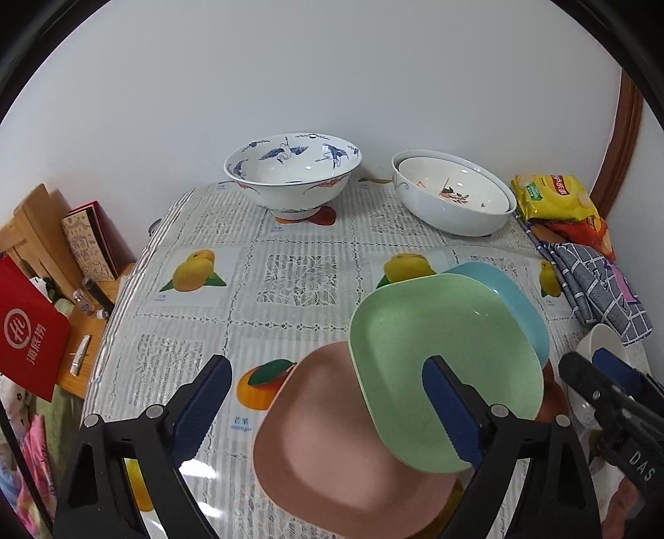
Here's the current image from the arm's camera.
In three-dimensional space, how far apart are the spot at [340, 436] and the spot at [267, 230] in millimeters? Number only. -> 254
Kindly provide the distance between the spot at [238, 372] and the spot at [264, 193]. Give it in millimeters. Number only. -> 185
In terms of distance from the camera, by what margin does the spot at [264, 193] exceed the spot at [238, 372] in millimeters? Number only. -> 57
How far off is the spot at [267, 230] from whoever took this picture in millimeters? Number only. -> 318
